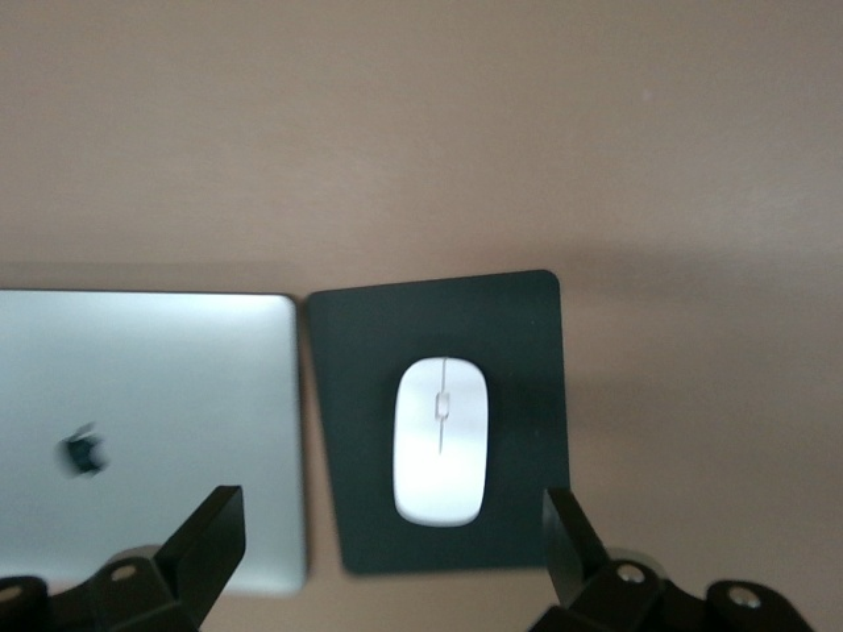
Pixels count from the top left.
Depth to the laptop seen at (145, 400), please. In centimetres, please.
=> 33
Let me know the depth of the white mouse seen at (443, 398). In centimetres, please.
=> 32
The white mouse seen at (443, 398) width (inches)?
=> 2
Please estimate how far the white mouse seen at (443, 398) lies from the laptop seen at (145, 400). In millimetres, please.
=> 196
